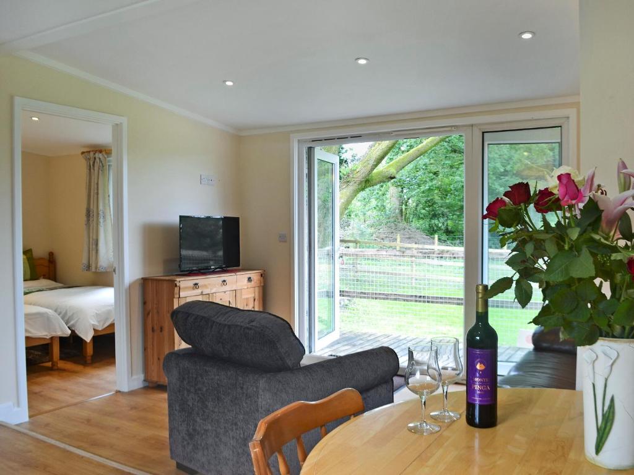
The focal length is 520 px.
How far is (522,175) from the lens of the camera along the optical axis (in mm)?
4340

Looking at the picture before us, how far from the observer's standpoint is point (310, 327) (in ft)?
18.0

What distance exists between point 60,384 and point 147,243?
4.61 ft

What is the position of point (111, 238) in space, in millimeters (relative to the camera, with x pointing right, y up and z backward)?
(-2560, -12, -6438)

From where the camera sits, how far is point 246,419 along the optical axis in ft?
7.53

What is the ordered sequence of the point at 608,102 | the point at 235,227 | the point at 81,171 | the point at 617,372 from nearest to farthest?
the point at 617,372, the point at 608,102, the point at 235,227, the point at 81,171

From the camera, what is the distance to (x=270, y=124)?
5391 mm

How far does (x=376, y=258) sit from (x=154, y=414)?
4470mm

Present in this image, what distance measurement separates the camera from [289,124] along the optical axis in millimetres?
5367

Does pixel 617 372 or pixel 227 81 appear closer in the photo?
pixel 617 372

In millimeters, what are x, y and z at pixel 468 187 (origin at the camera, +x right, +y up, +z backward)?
(1318, 432, -4488)

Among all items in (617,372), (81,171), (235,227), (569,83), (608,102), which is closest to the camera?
(617,372)

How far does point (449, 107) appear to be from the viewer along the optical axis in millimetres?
4574

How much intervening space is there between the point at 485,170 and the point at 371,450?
12.4 feet

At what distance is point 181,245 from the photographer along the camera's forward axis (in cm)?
462

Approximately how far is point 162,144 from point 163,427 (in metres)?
2.48

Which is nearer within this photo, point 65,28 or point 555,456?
point 555,456

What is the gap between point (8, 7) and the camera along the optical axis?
2721 mm

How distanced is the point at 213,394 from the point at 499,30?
2.53 meters

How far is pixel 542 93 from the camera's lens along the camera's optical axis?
4.10 m

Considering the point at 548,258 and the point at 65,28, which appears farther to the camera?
the point at 65,28

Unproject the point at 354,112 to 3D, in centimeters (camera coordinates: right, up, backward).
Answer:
(35, 117, -482)

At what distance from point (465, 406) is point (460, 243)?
629 cm
